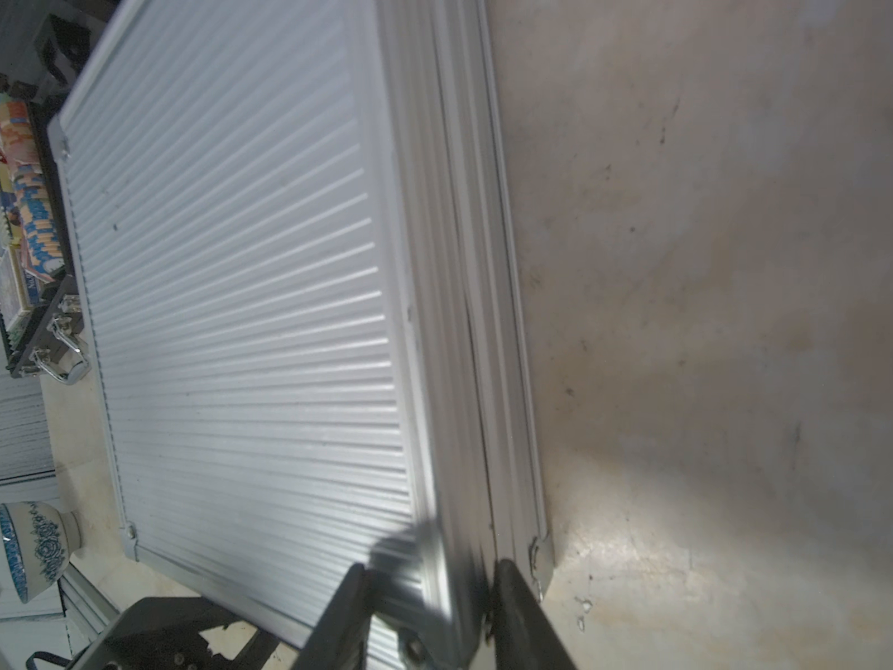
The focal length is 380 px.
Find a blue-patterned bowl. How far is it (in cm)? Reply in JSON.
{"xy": [37, 551], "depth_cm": 43.8}
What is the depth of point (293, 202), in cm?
9.0
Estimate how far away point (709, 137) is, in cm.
9.3
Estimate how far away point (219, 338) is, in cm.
11.4
